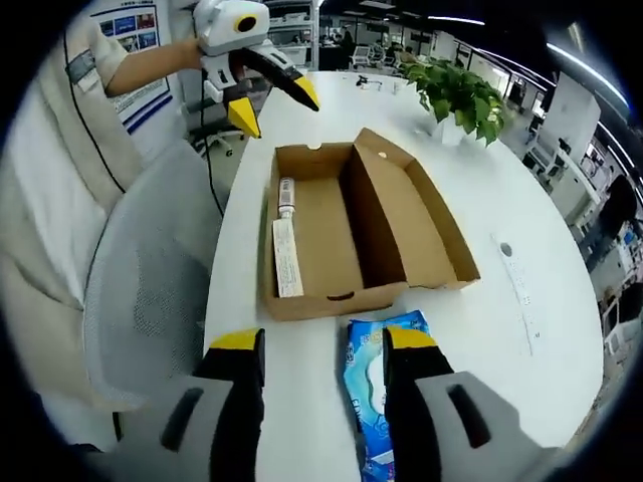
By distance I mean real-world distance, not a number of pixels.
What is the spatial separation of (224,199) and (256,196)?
0.079 m

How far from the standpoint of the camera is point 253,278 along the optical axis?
308 mm

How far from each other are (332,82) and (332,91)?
0.238 meters

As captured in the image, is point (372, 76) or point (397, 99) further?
point (372, 76)

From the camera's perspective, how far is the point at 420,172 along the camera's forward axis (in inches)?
15.85

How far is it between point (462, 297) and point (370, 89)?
1.129m

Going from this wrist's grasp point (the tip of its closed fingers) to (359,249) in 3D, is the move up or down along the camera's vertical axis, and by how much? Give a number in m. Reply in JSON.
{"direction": "up", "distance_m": 0.036}

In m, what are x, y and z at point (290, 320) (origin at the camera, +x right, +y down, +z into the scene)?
(-0.042, 0.113, 0.269)

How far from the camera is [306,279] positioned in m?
0.306

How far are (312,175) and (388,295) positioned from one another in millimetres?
294

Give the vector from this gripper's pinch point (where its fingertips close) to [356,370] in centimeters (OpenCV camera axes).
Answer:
(2.8, 9.9, 8.1)

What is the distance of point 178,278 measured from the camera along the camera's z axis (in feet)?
0.917

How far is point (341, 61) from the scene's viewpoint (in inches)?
80.64

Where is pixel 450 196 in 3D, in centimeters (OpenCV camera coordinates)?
(30.4, -9.8, 43.0)

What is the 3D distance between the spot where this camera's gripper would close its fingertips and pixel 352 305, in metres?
0.120

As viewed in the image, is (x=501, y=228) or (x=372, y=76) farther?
(x=372, y=76)

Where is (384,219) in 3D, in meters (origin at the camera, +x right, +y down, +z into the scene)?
(0.082, -0.024, 0.272)

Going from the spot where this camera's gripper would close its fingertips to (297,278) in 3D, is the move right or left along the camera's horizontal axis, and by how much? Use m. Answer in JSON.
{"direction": "left", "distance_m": 0.040}

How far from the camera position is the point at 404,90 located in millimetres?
1013

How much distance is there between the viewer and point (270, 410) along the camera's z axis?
19.7cm

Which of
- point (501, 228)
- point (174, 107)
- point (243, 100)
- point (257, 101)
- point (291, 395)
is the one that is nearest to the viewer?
point (243, 100)

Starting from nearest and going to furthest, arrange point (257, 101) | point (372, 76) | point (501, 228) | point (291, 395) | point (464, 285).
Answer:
point (291, 395)
point (464, 285)
point (501, 228)
point (372, 76)
point (257, 101)

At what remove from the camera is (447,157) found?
53.8 cm

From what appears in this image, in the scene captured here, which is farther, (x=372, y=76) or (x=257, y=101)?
(x=257, y=101)

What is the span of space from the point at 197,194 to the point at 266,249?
0.223 meters

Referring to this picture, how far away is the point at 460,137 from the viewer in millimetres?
567

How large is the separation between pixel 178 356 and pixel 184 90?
2.366 m
